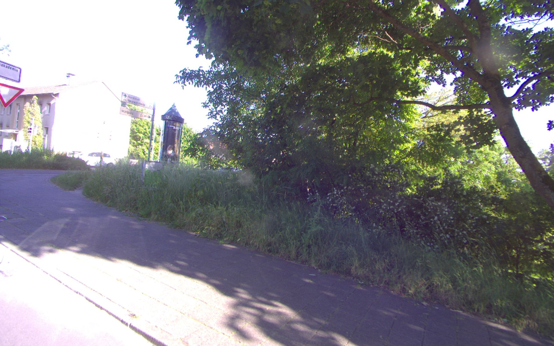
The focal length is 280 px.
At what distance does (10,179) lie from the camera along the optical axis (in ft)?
33.1

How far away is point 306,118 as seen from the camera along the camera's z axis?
344 inches

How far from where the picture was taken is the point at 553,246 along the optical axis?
16.1 ft

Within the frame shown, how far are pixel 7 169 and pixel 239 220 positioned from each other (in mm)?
13142

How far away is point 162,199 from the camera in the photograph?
7.41m

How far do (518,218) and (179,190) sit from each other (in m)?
7.64

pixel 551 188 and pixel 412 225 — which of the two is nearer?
pixel 551 188

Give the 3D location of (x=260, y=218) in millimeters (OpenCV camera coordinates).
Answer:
(-363, 744, 5851)

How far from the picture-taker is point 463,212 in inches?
258

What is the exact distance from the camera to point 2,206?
6.43m

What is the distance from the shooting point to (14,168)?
13016 millimetres

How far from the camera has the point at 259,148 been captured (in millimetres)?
9543

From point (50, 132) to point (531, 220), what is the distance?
140ft

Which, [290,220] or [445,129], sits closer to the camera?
[290,220]

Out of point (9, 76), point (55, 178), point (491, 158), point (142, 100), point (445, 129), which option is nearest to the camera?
point (445, 129)

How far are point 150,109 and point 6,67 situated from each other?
5.16 m

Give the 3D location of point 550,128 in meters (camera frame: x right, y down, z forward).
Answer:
(7.44, -1.37, 7.77)

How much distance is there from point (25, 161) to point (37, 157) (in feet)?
2.26

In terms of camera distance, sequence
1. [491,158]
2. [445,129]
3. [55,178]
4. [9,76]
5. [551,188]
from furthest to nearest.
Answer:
[491,158] → [55,178] → [9,76] → [445,129] → [551,188]

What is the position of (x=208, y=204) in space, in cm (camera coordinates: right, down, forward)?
(-182, 61, 745)

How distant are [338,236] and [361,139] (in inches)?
388

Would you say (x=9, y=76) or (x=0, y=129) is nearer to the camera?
(x=9, y=76)

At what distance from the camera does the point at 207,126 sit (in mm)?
11195
